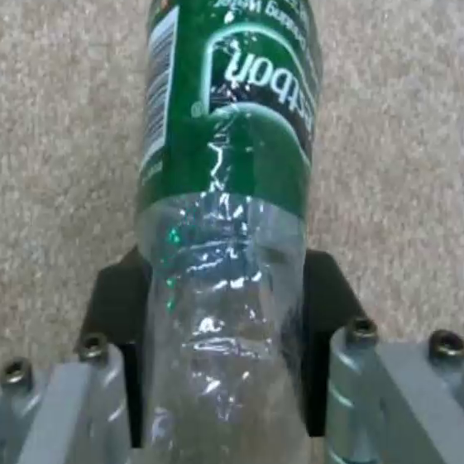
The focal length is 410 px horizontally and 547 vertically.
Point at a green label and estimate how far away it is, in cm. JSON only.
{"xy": [234, 51], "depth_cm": 9.8}
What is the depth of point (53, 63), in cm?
16.7
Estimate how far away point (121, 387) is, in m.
0.085
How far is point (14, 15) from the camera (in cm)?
17.1
